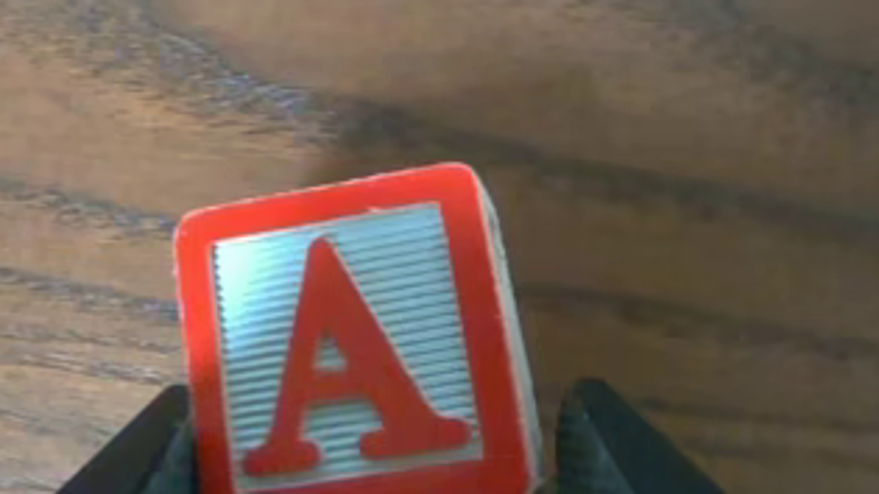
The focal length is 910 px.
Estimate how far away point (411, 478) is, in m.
0.080
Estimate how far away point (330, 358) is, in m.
0.083
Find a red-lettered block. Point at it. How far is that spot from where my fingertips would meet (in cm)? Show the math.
Where the fingertips would meet: pixel (372, 454), depth ≈ 9.5 cm
Red-lettered block: pixel (361, 378), depth ≈ 8.3 cm
Ahead = object depth - fingertip depth = 8.3 - 9.5 = -1.2 cm
Right of the fingertips ≈ -0.1 cm
Down from the fingertips ≈ -1.1 cm
Straight-line distance = √(ahead² + right² + down²) = √((-1.2)² + (-0.1)² + (-1.1)²) = 1.6 cm
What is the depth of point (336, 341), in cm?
8.4
